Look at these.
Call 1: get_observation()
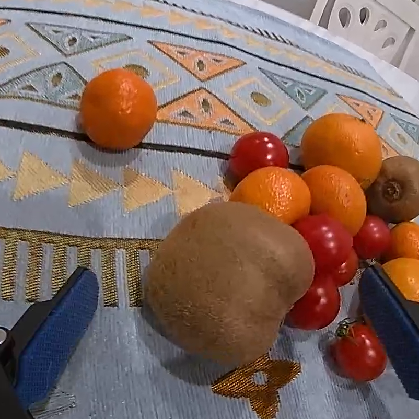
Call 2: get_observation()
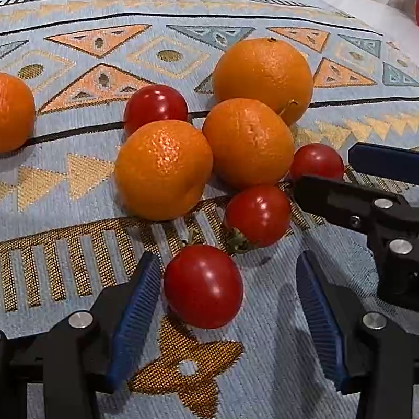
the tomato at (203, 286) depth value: 101mm.
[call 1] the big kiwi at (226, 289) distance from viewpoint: 96mm.
